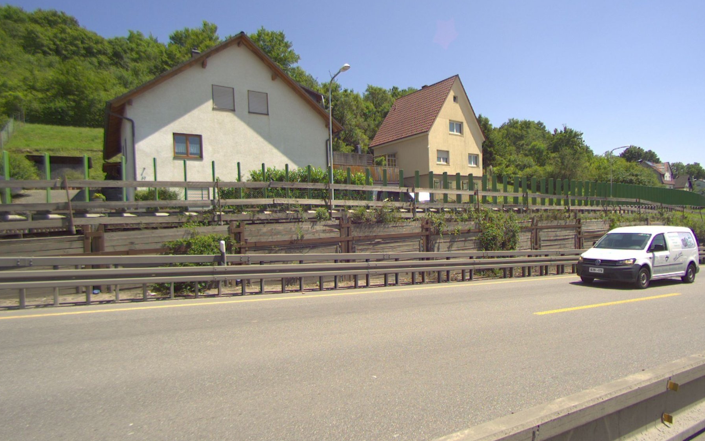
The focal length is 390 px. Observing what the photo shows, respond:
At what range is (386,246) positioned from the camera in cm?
1198

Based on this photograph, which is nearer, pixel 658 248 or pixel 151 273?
pixel 151 273

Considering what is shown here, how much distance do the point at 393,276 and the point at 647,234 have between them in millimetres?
8494

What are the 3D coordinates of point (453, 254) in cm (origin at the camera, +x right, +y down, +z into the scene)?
(356, 115, 1345)

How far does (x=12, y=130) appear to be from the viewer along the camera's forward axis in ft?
124

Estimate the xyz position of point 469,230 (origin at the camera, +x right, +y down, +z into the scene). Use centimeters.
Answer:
(426, 33, 1388)

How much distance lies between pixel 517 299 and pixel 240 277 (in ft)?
20.6

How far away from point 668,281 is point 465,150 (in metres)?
25.6

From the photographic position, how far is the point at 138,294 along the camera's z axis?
849cm

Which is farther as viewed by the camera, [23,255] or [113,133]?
[113,133]

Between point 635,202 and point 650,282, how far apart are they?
15648 mm

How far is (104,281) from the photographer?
774cm

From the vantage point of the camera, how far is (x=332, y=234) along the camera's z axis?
11.1 metres

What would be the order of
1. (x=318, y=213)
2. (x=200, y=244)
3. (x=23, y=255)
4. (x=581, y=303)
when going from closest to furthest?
(x=23, y=255), (x=581, y=303), (x=200, y=244), (x=318, y=213)

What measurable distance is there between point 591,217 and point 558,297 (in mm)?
11411

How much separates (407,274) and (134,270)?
760cm

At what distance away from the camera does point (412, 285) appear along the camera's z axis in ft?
33.7

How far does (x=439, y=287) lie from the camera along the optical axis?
1022cm

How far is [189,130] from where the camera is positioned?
21244mm

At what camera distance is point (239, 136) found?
892 inches

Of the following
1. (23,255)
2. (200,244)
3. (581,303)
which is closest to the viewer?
(23,255)

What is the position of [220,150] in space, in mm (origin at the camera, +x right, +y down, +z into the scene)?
(-7460, -3822, 22106)

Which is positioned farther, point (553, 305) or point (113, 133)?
point (113, 133)
